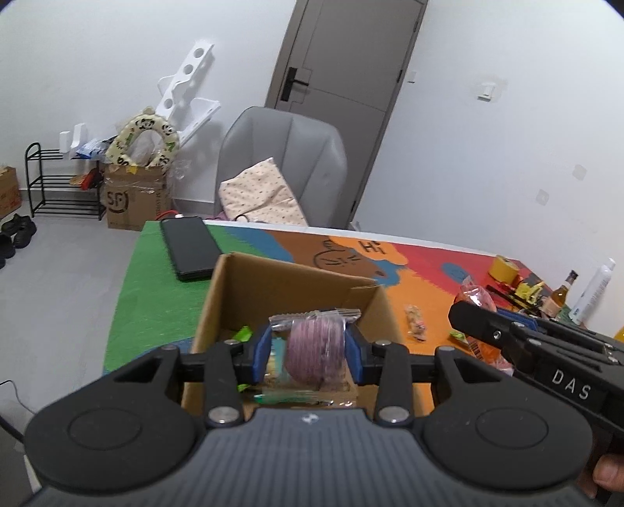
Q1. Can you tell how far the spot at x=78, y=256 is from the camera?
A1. Around 124.7 centimeters.

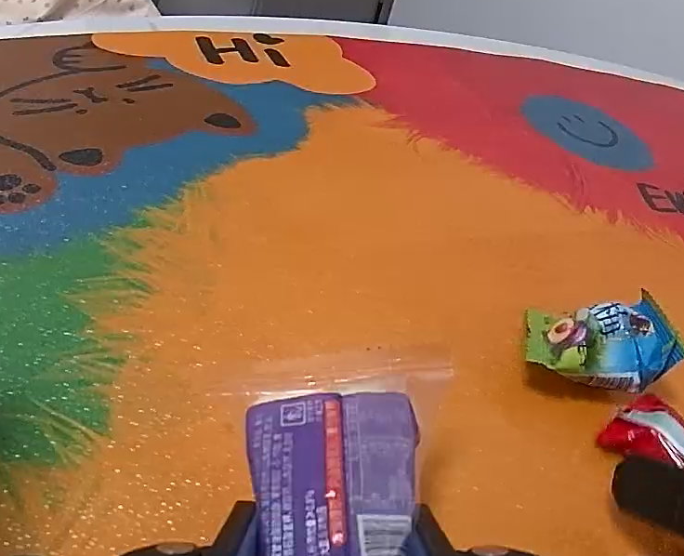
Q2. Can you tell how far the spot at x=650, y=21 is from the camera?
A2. Around 106.3 centimeters.

